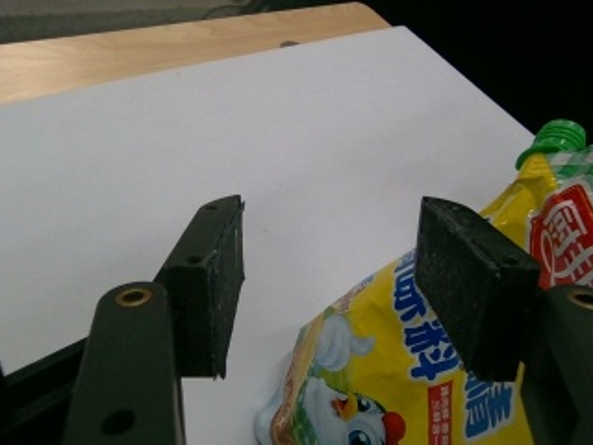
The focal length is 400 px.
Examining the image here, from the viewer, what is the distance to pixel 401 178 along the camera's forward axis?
1.333 feet

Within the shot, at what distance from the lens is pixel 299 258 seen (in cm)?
30.2

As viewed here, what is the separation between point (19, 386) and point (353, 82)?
0.471m

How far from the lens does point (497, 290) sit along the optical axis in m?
0.074

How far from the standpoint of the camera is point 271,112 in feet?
1.283

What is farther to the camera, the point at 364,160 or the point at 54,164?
the point at 364,160

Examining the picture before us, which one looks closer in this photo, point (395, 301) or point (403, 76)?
point (395, 301)

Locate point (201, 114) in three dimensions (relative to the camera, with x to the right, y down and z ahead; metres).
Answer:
(-0.084, -0.096, 0.353)

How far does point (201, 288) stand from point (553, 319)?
0.061 meters

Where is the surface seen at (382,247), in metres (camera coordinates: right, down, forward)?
(0.073, 0.021, 0.341)

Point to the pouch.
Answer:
(454, 369)

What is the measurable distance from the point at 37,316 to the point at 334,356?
0.161 m

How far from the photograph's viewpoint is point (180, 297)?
7.6cm

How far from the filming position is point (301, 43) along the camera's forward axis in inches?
20.75

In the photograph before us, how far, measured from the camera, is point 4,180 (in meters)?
0.251

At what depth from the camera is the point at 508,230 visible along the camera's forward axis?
0.466 feet

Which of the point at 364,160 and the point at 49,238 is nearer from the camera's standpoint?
the point at 49,238

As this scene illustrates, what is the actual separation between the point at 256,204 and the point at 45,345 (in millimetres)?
168
